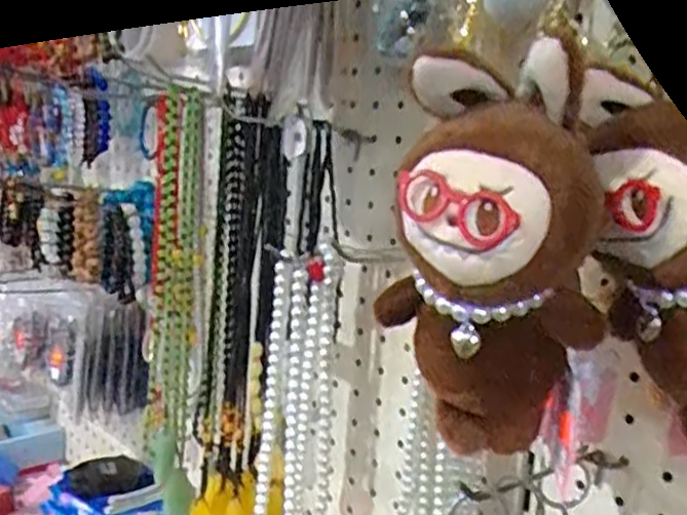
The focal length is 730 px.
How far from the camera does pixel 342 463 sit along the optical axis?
23.37 inches

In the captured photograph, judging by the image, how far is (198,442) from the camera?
65.4 cm

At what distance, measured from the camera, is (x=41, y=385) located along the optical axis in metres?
0.975

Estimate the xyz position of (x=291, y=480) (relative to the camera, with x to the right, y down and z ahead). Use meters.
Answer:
(-0.031, 0.134, 0.438)

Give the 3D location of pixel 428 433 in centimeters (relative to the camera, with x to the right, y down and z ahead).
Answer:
(5.4, 11.1, 46.0)

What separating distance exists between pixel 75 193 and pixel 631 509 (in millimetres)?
551

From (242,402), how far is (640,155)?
1.324 feet

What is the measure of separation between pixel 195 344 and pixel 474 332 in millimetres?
421

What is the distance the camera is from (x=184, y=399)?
63.4 cm

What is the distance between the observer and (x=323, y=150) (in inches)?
20.41

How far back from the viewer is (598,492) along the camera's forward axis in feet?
1.400

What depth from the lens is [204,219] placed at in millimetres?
646

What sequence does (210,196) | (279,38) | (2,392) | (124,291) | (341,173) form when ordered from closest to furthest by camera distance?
1. (279,38)
2. (341,173)
3. (210,196)
4. (124,291)
5. (2,392)

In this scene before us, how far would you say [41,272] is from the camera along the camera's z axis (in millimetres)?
886

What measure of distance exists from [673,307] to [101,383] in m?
0.683

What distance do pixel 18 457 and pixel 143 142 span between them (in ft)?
1.494

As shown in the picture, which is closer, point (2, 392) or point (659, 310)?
point (659, 310)

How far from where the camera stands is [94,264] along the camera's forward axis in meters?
0.731

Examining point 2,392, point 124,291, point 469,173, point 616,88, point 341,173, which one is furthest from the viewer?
point 2,392

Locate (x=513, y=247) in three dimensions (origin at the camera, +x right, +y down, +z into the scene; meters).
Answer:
(0.061, -0.003, 0.261)

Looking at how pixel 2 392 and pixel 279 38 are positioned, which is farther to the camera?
pixel 2 392

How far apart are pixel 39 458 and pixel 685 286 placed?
896mm

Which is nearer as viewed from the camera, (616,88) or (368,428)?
(616,88)
